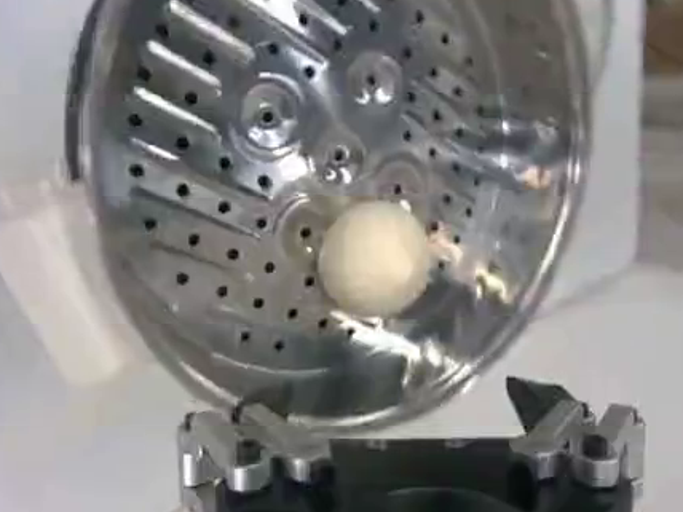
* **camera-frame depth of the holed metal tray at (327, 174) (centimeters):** 32
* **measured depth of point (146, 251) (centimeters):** 28
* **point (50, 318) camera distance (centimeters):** 23
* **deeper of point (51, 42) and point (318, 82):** point (51, 42)
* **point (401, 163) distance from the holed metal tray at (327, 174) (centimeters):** 5
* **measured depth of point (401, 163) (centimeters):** 35
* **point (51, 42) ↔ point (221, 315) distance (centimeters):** 22
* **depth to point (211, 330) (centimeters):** 31
